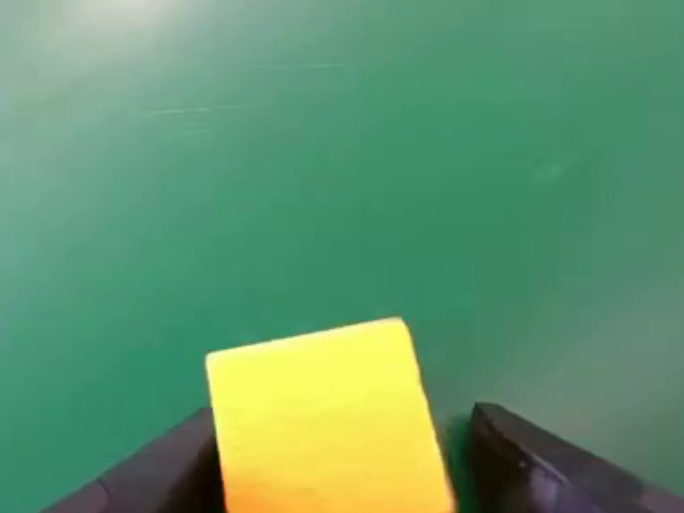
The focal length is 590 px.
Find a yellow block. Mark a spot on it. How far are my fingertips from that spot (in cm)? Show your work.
Where the fingertips would meet: at (358, 435), depth ≈ 11.0 cm
Yellow block: at (328, 437), depth ≈ 7.9 cm
Ahead = object depth − fingertip depth = 7.9 − 11.0 = -3.1 cm
Right of the fingertips ≈ -0.7 cm
Down from the fingertips ≈ -0.5 cm
Total distance = √(ahead² + right² + down²) = √((-3.1)² + (-0.7)² + (-0.5)²) = 3.2 cm
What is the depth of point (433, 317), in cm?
11.9
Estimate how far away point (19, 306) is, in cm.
12.0
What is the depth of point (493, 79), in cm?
13.8
